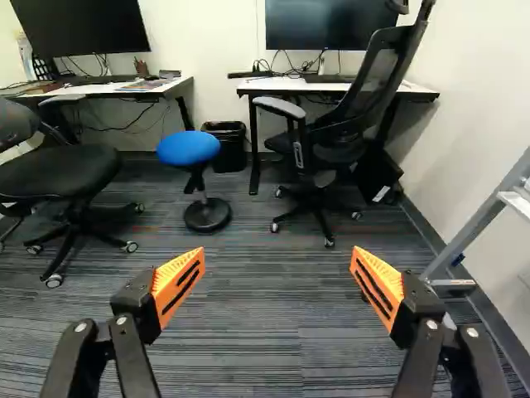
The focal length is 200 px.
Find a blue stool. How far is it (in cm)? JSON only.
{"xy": [186, 149], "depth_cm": 96.3}
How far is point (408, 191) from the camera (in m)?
1.47
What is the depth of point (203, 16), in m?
1.38
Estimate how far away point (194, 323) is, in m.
0.90
